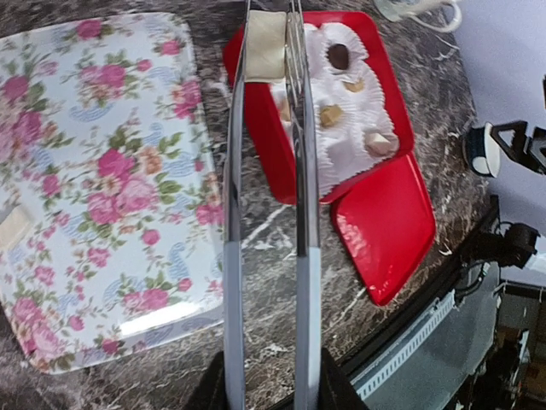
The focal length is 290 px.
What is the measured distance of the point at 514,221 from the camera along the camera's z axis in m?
0.624

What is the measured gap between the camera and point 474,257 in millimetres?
524

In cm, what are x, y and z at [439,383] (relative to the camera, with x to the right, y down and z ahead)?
(42.4, 43.3, 53.5)

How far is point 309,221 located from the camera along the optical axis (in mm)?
71

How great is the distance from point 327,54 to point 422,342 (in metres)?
0.518

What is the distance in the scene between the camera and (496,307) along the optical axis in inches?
27.66

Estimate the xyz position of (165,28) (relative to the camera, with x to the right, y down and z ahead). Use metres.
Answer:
(-0.094, -0.167, 0.231)

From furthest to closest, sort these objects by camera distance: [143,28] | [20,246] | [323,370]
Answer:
1. [143,28]
2. [20,246]
3. [323,370]

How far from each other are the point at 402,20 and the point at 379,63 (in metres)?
0.216

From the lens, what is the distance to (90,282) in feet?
0.699

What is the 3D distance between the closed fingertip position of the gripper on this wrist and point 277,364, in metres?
0.255

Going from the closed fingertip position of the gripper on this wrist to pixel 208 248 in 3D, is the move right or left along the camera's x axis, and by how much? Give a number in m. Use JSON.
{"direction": "left", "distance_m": 0.055}

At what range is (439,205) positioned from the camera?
46.3 cm

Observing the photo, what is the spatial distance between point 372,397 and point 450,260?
0.302m

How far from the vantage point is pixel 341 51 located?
0.314 metres

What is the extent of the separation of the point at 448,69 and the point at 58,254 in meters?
0.710

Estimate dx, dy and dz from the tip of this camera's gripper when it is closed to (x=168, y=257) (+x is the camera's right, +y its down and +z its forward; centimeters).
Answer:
(-8.8, -0.9, 15.4)

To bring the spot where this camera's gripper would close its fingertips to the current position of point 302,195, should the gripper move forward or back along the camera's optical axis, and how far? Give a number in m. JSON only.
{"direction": "back", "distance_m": 0.019}

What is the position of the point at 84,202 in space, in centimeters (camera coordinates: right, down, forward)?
(-15.0, -0.3, 21.0)

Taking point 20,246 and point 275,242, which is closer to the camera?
point 20,246

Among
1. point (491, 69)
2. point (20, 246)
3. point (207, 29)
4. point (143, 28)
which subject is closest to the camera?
point (20, 246)

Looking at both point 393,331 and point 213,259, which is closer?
point 213,259

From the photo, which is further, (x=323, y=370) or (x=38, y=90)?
(x=38, y=90)

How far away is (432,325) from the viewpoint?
0.474 metres

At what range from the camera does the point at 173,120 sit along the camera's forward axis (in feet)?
0.802

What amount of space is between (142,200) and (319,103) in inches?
8.20

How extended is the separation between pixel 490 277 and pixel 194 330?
0.803 metres
